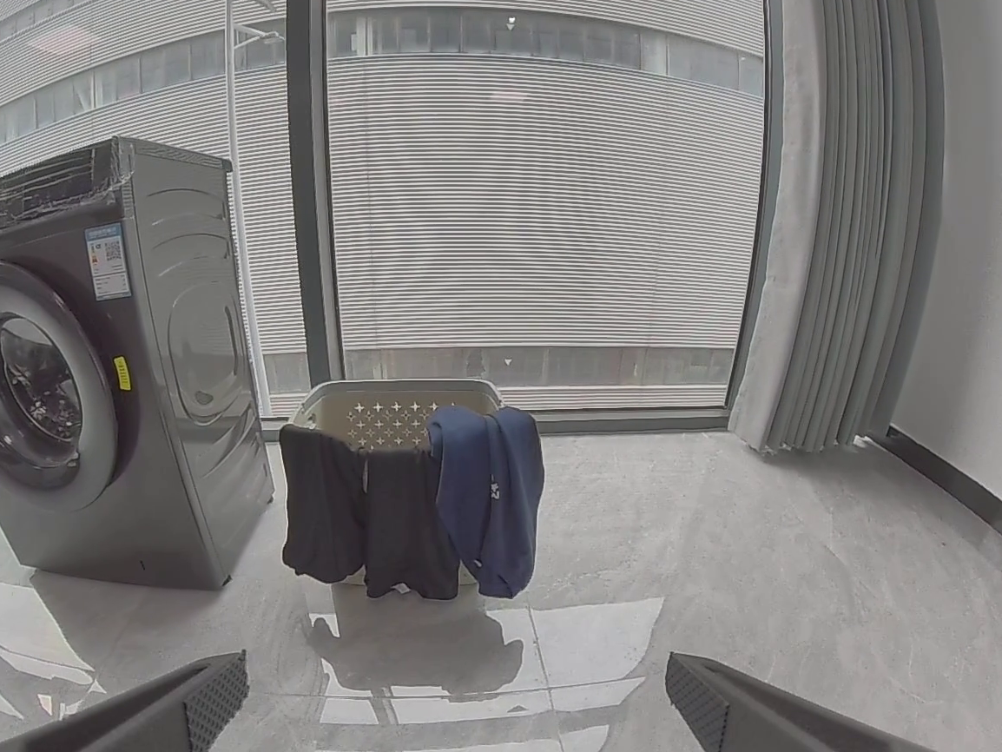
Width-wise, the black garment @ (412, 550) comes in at 0.122 m.
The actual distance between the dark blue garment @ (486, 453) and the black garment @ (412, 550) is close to 0.217 m.
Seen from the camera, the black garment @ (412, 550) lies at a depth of 0.756 m.
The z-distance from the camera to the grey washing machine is 0.558 m.
